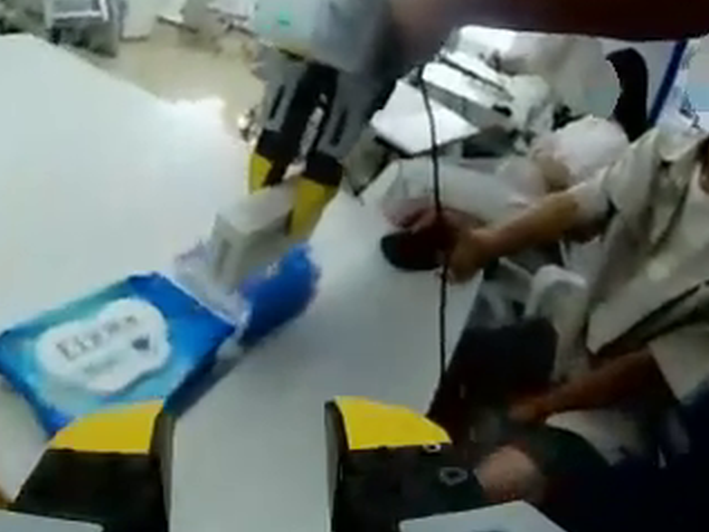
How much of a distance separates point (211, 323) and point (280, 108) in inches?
7.28

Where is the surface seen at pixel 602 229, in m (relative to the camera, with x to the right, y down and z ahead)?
(0.454, -0.048, 0.771)

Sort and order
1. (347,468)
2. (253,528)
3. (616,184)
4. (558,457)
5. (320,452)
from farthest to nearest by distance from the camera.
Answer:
1. (616,184)
2. (558,457)
3. (320,452)
4. (253,528)
5. (347,468)

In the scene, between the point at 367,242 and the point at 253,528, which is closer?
the point at 253,528

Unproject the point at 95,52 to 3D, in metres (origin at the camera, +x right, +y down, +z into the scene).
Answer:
(-1.965, -1.632, 2.963)

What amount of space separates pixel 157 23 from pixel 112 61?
4.613 ft

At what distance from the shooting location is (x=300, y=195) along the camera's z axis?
32.9cm

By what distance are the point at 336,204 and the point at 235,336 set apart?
0.342 m

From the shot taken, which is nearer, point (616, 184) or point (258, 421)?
point (258, 421)

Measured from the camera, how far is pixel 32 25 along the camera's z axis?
2204mm

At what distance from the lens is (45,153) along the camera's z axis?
526mm

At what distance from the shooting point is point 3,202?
1.381ft

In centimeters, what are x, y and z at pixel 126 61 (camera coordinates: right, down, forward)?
(-171.4, -155.6, 305.4)

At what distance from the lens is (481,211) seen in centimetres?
152.7

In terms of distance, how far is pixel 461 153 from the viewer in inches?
76.37

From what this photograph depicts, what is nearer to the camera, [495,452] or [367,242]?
[367,242]

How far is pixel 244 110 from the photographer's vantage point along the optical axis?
9.969 ft

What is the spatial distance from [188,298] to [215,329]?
1.53 inches

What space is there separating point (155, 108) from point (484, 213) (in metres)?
1.111

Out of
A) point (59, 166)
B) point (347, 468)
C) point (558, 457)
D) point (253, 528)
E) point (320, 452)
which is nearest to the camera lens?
point (347, 468)

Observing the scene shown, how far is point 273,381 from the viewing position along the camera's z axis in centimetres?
40.2

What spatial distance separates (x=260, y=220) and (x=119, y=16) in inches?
143.67

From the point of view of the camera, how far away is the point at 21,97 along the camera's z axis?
2.020ft
